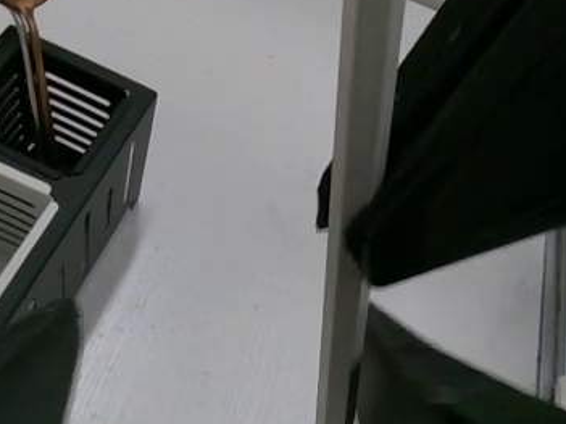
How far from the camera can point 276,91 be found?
614 millimetres

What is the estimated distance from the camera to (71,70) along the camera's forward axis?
39.7cm

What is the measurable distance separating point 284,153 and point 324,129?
0.054 m

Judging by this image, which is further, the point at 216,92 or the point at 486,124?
the point at 216,92

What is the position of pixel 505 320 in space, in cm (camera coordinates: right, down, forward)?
(19.0, 9.3, 55.4)

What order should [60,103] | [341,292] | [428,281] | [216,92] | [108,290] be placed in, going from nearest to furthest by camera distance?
[341,292], [60,103], [108,290], [428,281], [216,92]

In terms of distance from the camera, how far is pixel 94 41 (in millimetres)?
581

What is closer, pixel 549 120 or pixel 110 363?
pixel 549 120

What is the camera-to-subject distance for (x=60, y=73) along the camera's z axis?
1.319 feet

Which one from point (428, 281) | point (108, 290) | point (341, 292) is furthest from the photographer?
point (428, 281)

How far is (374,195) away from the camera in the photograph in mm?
85

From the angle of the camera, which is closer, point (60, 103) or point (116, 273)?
point (60, 103)

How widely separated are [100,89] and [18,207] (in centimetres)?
9.4

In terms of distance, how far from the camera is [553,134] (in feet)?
0.267

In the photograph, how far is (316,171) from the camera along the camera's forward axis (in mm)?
577

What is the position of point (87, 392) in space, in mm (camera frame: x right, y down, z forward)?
(-134, 124, 418)

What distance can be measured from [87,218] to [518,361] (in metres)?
0.374

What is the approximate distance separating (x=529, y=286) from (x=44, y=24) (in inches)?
19.78

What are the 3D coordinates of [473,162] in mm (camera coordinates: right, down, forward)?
(23, -6, 79)

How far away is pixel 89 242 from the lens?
39.5 cm

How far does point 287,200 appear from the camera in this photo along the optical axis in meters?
0.552

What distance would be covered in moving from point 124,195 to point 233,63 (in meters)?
0.226
